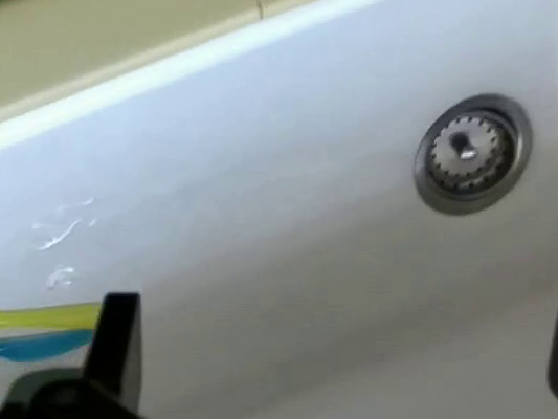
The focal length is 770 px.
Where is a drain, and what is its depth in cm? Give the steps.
Pixel: (473, 149)
Endpoints: (426, 202), (520, 107)
Span in pixels = √((520 - 426)² + (202 - 107)²) = 134 px
Physical span ≈ 10.9 cm
Depth = focal length × physical span / span in pixels = 770 × 10.9 / 134 = 62.6 cm
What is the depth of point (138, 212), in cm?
59.6
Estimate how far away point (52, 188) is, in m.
0.568
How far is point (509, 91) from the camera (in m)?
0.627
